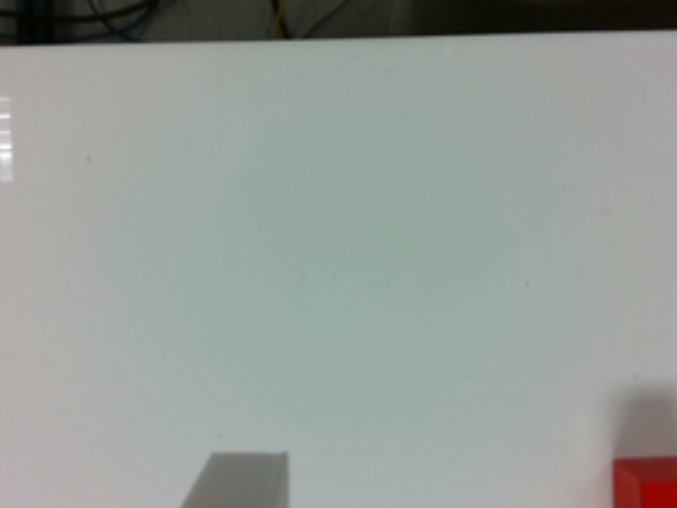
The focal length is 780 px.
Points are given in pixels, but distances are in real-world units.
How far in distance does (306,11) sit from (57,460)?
3.513 ft

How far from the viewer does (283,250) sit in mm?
312

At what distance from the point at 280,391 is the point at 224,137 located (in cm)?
10.3

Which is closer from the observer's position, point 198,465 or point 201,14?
point 198,465

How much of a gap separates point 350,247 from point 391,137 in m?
0.05

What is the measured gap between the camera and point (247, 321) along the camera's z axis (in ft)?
1.02

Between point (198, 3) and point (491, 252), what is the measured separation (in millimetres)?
1076

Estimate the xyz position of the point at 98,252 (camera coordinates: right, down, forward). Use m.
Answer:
(-0.095, 0.000, 0.312)

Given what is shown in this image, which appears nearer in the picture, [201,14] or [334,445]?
[334,445]

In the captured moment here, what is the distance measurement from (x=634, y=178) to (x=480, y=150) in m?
0.06

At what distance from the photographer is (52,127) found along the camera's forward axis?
0.31m

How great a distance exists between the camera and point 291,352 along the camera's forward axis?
1.025 ft

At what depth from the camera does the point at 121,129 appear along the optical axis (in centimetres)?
31.1

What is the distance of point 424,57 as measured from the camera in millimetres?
312

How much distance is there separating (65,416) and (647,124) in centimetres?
25.7

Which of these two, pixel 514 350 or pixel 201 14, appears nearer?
pixel 514 350

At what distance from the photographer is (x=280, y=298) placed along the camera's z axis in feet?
1.02

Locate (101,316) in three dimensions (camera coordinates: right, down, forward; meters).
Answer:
(-0.094, 0.025, 0.312)

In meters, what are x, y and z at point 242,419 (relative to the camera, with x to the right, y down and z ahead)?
(-0.038, 0.066, 0.312)

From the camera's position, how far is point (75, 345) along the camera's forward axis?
0.31 meters

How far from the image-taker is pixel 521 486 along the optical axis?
31.3cm
